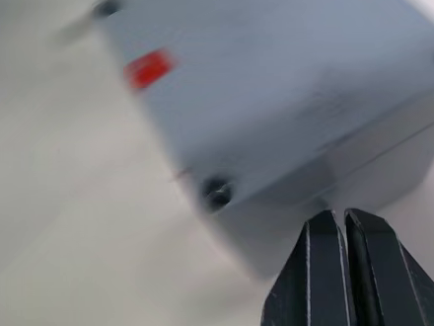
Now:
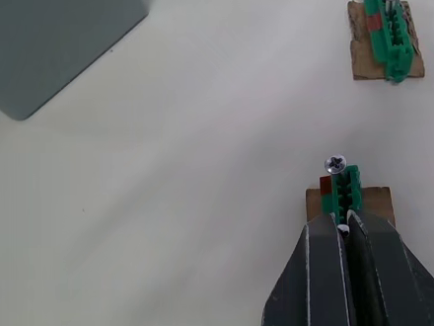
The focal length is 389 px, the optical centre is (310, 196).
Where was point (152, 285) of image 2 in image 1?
out of view
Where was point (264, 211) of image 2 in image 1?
out of view
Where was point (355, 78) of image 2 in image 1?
out of view
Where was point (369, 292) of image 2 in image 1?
on the gripper
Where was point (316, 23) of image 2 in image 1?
out of view
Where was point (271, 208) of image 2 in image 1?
out of view
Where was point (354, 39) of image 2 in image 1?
out of view
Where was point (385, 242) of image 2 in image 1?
on the gripper
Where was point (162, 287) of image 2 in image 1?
out of view
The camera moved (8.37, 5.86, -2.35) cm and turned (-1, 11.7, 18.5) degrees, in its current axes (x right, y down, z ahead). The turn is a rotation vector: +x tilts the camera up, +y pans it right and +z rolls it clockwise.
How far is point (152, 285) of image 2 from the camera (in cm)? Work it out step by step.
In image 1: out of view, so can't triangulate
Depth ≈ 11.8 cm
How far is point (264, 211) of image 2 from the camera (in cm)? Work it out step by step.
In image 1: out of view, so can't triangulate
Depth ≈ 12.7 cm
